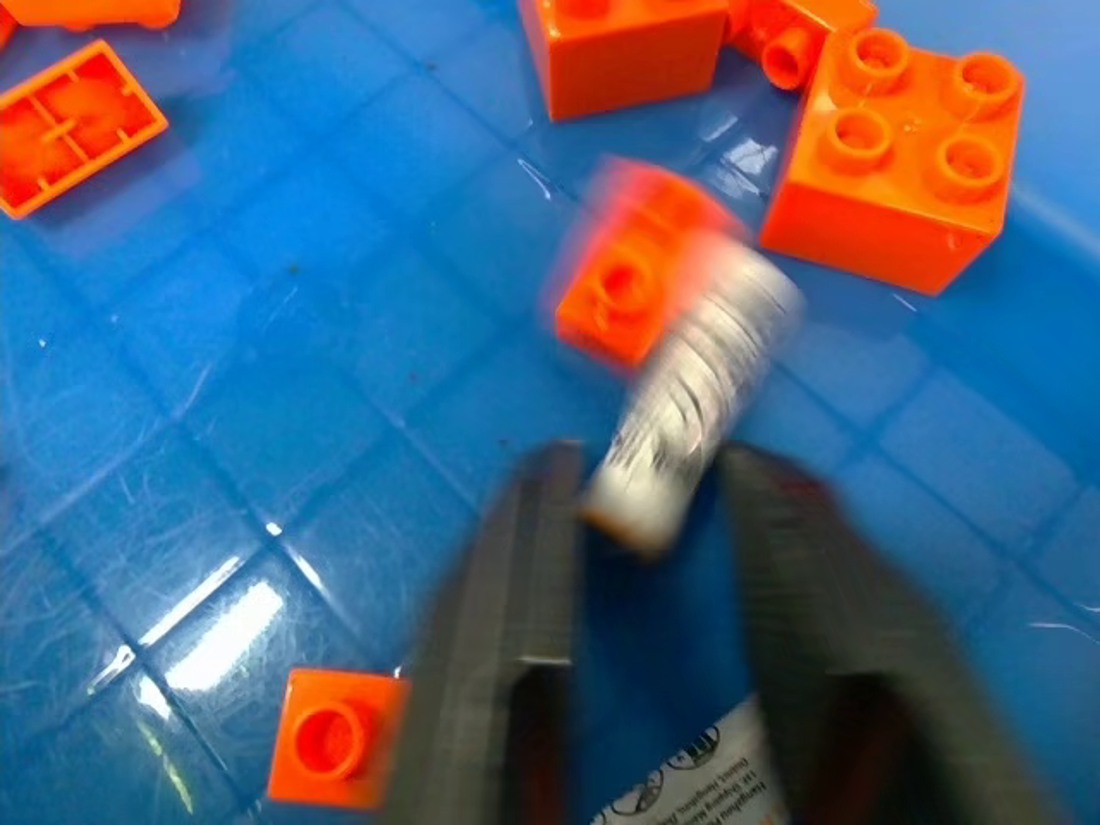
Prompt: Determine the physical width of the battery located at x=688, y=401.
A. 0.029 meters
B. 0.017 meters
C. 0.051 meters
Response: B

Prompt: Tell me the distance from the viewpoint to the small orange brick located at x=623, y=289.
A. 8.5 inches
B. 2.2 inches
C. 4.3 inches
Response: C

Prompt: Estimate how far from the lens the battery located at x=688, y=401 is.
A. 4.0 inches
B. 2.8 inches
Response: A

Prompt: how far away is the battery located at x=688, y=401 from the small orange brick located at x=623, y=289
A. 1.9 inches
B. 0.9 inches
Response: B

